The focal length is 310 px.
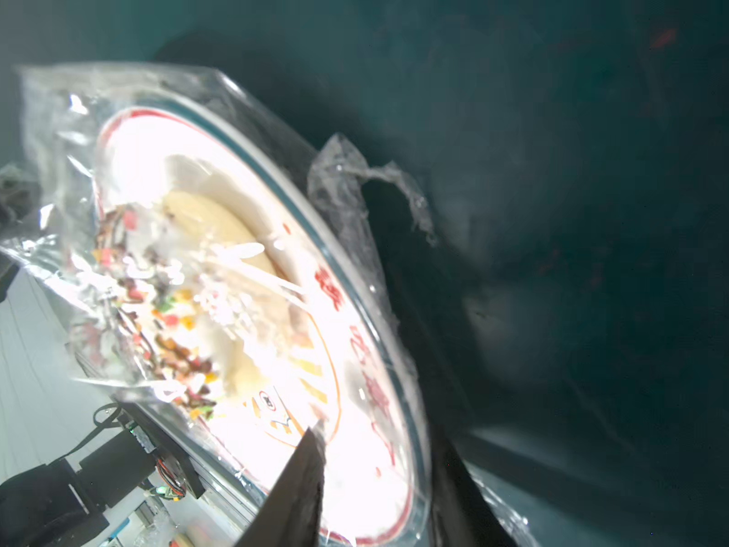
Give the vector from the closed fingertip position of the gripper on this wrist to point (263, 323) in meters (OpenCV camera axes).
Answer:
(-0.036, -0.035, 0.004)

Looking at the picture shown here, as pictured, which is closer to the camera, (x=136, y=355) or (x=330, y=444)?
(x=330, y=444)

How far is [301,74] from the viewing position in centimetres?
7.5

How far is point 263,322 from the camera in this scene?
0.322 feet

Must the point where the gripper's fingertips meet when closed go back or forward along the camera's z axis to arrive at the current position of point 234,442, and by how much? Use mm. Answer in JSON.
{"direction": "forward", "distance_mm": 57}

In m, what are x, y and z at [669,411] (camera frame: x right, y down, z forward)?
(0.059, 0.025, 0.060)

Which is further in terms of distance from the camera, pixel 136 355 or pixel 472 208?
pixel 136 355

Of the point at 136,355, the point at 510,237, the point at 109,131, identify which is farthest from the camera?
the point at 136,355

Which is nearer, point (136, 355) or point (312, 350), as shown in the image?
point (312, 350)

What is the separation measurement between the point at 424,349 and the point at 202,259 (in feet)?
0.241

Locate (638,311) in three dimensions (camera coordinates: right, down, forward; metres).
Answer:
(0.050, 0.006, 0.057)

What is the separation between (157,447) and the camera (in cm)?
34.0

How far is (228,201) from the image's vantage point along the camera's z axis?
8.0 cm

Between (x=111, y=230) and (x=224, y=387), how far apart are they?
0.215 ft

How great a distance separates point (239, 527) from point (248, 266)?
34.8 cm

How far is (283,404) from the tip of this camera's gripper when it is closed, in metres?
0.041

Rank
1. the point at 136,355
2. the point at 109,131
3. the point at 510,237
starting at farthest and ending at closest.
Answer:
the point at 136,355 > the point at 109,131 > the point at 510,237

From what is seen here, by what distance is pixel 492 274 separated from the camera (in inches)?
2.72

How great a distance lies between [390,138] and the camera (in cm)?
6.9

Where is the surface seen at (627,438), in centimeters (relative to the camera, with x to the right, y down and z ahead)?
(5.6, 3.3, 6.6)

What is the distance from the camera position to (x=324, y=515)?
0.389ft

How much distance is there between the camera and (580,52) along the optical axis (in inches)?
1.88

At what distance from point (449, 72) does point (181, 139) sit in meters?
0.066

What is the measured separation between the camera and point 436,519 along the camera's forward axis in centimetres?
7.7

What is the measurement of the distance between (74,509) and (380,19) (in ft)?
1.508

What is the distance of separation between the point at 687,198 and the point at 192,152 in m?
0.100

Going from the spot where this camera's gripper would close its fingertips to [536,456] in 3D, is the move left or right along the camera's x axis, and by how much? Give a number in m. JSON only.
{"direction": "right", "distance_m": 0.042}
